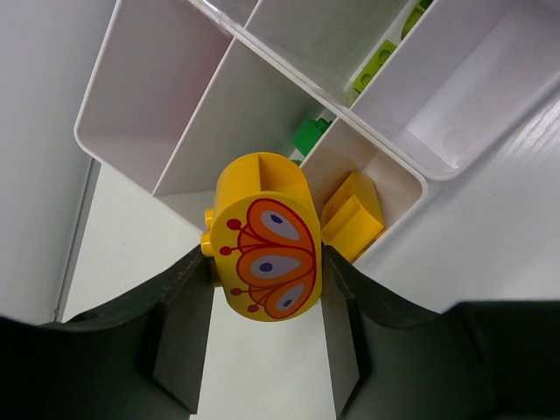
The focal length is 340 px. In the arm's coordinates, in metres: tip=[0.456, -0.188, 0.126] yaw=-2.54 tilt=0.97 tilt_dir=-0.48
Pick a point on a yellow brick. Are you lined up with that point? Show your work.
Yellow brick: at (267, 241)
Where the gripper would land if lowered vertically: (267, 253)
Error right in the image ≈ 0.017 m
Error up in the image ≈ 0.009 m
Image right, in the arm's axes = (cos(yaw), sin(yaw)) = (cos(-2.54), sin(-2.54)) = (-0.824, -0.566)
Image up, in the arm's axes = (-sin(yaw), cos(yaw)) = (0.566, -0.824)
Move = error right × image right + error up × image up = 0.017 × (-0.824, -0.566) + 0.009 × (0.566, -0.824) = (-0.009, -0.017) m
New position = tip + move = (0.456, -0.188) + (-0.009, -0.017) = (0.447, -0.205) m
Length of the move = √((-0.009)² + (-0.017)²) = 0.019 m
Lined up (within 0.02 m)? 0.019 < 0.02, so yes
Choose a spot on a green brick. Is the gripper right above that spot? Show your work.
Green brick: at (308, 136)
Where the gripper would land if lowered vertically: (267, 253)
Error right in the image ≈ -0.021 m, after correcting for the viewing angle (in raw pixels, the point is right of the landing spot)
Error up in the image ≈ 0.061 m
Image right, in the arm's axes = (cos(yaw), sin(yaw)) = (cos(-2.54), sin(-2.54)) = (-0.824, -0.566)
Image up, in the arm's axes = (-sin(yaw), cos(yaw)) = (0.566, -0.824)
Move = error right × image right + error up × image up = -0.021 × (-0.824, -0.566) + 0.061 × (0.566, -0.824) = (0.052, -0.038) m
New position = tip + move = (0.456, -0.188) + (0.052, -0.038) = (0.508, -0.226) m
Length of the move = √(0.052² + (-0.038)²) = 0.064 m
Lined up (within 0.02 m)? 0.064 ≥ 0.02, so no
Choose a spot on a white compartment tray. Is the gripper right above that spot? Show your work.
White compartment tray: at (131, 78)
Where the gripper would land if lowered vertically: (267, 253)
Error right in the image ≈ -0.077 m
Error up in the image ≈ 0.086 m
Image right, in the arm's axes = (cos(yaw), sin(yaw)) = (cos(-2.54), sin(-2.54)) = (-0.824, -0.566)
Image up, in the arm's axes = (-sin(yaw), cos(yaw)) = (0.566, -0.824)
Move = error right × image right + error up × image up = -0.077 × (-0.824, -0.566) + 0.086 × (0.566, -0.824) = (0.112, -0.027) m
New position = tip + move = (0.456, -0.188) + (0.112, -0.027) = (0.568, -0.215) m
Length of the move = √(0.112² + (-0.027)²) = 0.115 m
Lined up (within 0.02 m)? 0.115 ≥ 0.02, so no
